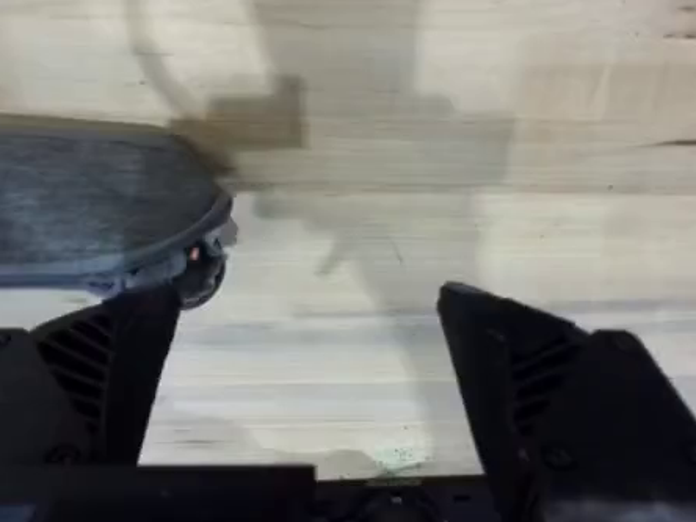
Looking at pixel (193, 355) and pixel (213, 35), the one further back is pixel (193, 355).
Of pixel (380, 383) and pixel (155, 254), the one in front from the camera's view is pixel (155, 254).
The real-world distance between pixel (155, 254) and pixel (213, 35) is approximately 0.118 m.
The estimated depth of pixel (96, 94) from the camera is 0.293 m.
Pixel (464, 179) sits 0.346 m from the camera.
